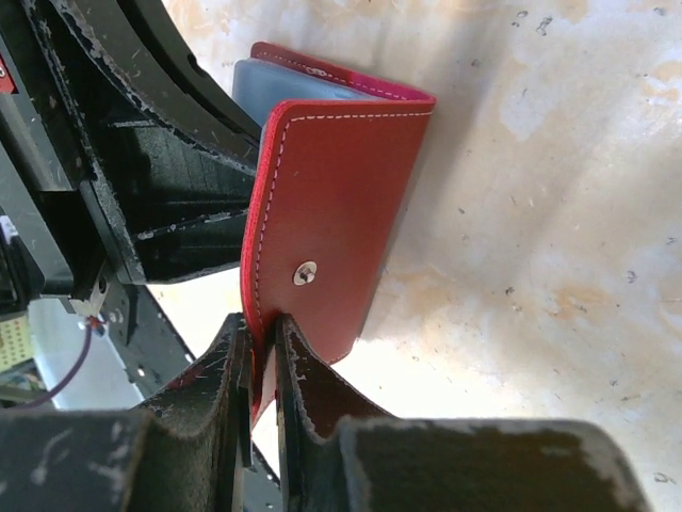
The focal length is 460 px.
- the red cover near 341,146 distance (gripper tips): 0.063 m.
